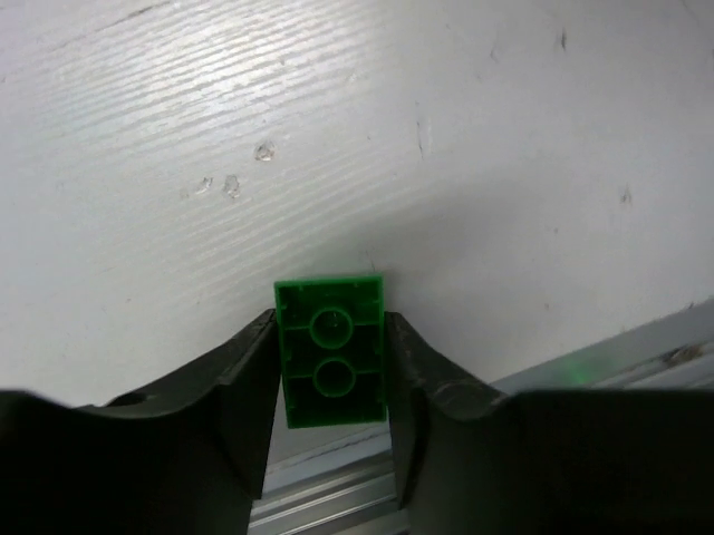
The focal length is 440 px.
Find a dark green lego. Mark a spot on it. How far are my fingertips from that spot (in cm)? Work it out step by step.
Where the fingertips would meet: at (332, 321), depth ≈ 14.9 cm
Dark green lego: at (330, 318), depth ≈ 13.4 cm
Forward = object depth - fingertip depth = 13.4 - 14.9 = -1.5 cm
Right of the fingertips ≈ 0.0 cm
Down from the fingertips ≈ -0.3 cm
Straight-line distance = sqrt(forward^2 + right^2 + down^2) = sqrt((-1.5)^2 + 0.0^2 + (-0.3)^2) = 1.5 cm
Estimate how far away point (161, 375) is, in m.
0.154
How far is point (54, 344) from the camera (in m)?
0.148
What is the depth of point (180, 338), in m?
0.151
